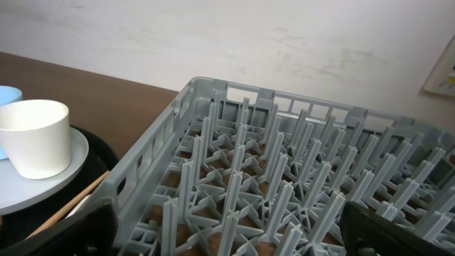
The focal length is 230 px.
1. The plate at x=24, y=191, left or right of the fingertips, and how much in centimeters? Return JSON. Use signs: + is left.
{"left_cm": 24.7}
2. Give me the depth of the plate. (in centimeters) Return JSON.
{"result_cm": 28.0}
